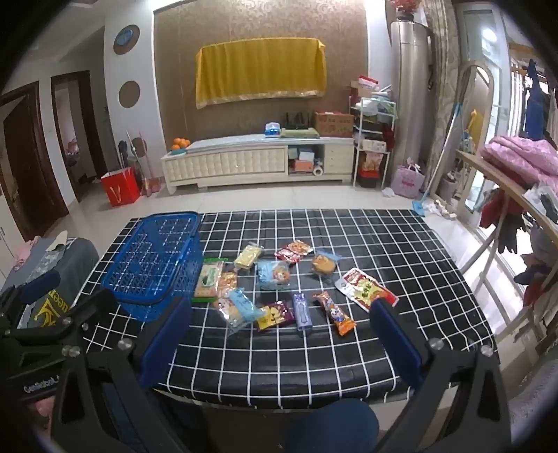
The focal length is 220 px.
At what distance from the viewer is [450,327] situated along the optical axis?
1.105 feet

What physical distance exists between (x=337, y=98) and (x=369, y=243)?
174.9cm

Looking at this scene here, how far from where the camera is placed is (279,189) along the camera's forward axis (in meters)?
1.821

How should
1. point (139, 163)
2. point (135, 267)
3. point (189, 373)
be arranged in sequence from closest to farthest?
point (189, 373) < point (135, 267) < point (139, 163)

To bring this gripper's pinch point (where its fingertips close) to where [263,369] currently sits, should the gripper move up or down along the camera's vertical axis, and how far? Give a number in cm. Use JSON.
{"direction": "down", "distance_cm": 19.8}

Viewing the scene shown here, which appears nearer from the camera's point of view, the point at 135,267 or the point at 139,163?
the point at 135,267

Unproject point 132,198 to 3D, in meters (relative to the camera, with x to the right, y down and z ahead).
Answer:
(-1.520, -0.393, 1.797)

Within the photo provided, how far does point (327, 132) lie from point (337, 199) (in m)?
0.611

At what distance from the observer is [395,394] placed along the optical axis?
269mm

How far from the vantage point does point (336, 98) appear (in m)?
1.674

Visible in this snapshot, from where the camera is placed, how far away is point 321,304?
17.08 inches

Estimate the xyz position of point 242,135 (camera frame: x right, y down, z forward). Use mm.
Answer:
(-358, -998, 1904)

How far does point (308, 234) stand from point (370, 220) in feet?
0.749

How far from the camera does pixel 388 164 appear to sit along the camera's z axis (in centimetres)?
172.2

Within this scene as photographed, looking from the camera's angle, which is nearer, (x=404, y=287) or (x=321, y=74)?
(x=404, y=287)

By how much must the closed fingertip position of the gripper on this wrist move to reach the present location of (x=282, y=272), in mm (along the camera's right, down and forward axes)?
(5, 41, 336)

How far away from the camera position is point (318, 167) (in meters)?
1.805

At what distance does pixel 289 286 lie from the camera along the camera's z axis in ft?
1.566

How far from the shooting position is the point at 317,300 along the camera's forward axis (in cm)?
44.2

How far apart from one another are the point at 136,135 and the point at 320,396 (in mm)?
2583

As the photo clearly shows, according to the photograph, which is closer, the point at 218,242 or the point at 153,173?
the point at 218,242

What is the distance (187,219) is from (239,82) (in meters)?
1.687

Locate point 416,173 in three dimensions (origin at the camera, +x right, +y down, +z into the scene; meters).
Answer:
(1.217, -0.563, 1.549)

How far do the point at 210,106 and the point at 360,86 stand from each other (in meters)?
1.416

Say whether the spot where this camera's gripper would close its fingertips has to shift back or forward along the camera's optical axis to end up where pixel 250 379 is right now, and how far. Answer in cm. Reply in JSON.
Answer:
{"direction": "forward", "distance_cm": 18.0}

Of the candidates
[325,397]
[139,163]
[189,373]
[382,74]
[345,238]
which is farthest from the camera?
[139,163]

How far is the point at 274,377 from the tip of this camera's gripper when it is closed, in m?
0.275
